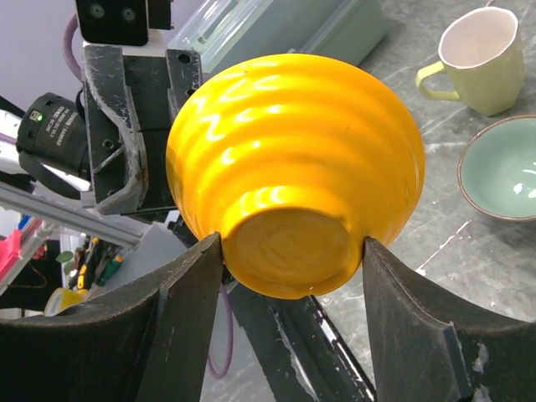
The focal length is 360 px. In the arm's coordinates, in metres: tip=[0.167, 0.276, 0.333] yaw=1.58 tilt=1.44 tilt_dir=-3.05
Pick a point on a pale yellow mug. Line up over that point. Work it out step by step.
Pale yellow mug: pixel (466, 43)
Going straight down, the gripper lands at: (292, 244)
Offset right in the image ≈ 0.085 m
Offset up in the image ≈ 0.313 m
Image right, in the arm's axes = (cos(yaw), sin(yaw)) = (cos(1.58), sin(1.58)) = (-0.009, 1.000)
Image up, in the arm's axes = (-sin(yaw), cos(yaw)) = (-1.000, -0.009)
Move = offset right × image right + offset up × image up = 0.085 × (-0.009, 1.000) + 0.313 × (-1.000, -0.009) = (-0.314, 0.082) m
Goal = tip + move = (0.167, 0.276) + (-0.314, 0.082) = (-0.147, 0.358) m
Distance to move = √((-0.314)² + 0.082²) = 0.325 m
Lined up before moving (within 0.02 m)? 0.325 ≥ 0.02, so no
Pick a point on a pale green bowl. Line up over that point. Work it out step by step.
Pale green bowl: pixel (525, 167)
Going straight down, the gripper lands at: (292, 244)
Offset right in the image ≈ 0.098 m
Offset up in the image ≈ 0.172 m
Image right, in the arm's axes = (cos(yaw), sin(yaw)) = (cos(1.58), sin(1.58)) = (-0.009, 1.000)
Image up, in the arm's axes = (-sin(yaw), cos(yaw)) = (-1.000, -0.009)
Move = offset right × image right + offset up × image up = 0.098 × (-0.009, 1.000) + 0.172 × (-1.000, -0.009) = (-0.173, 0.096) m
Goal = tip + move = (0.167, 0.276) + (-0.173, 0.096) = (-0.006, 0.372) m
Distance to move = √((-0.173)² + 0.096²) = 0.198 m
Lined up before moving (within 0.02 m)? 0.198 ≥ 0.02, so no
